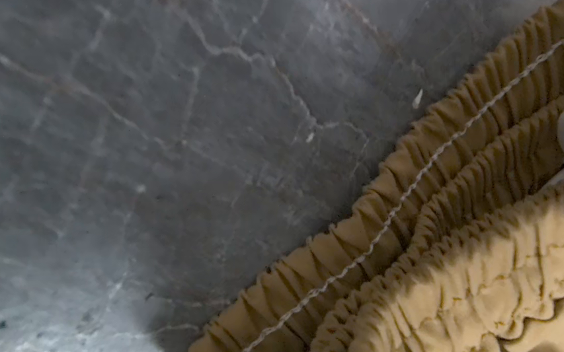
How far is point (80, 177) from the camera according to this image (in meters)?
0.084

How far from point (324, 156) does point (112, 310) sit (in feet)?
0.178

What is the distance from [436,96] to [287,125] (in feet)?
0.147

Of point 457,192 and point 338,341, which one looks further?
point 457,192

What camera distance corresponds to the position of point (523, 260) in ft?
0.294

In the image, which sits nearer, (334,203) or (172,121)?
(172,121)

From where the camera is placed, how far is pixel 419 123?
0.374 feet

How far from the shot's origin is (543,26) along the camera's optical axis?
0.109 metres

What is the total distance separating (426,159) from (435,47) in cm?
2.6

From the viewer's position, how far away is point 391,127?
113 mm

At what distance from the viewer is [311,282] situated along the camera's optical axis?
106 mm

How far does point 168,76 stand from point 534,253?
0.267ft

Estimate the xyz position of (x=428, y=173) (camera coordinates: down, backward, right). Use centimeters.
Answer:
(-0.1, -11.1, 3.8)

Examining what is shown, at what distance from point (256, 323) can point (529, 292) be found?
6.3cm

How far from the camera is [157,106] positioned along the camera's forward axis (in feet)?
0.281

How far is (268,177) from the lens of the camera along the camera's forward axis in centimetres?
10.1

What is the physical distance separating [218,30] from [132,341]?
62mm

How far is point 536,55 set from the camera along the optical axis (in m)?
0.111

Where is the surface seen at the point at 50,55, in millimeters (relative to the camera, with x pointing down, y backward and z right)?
(-16, -77, -34)

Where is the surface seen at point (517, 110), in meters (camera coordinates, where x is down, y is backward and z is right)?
(-0.016, -0.111, 0.062)

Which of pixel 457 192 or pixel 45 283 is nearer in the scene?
pixel 45 283
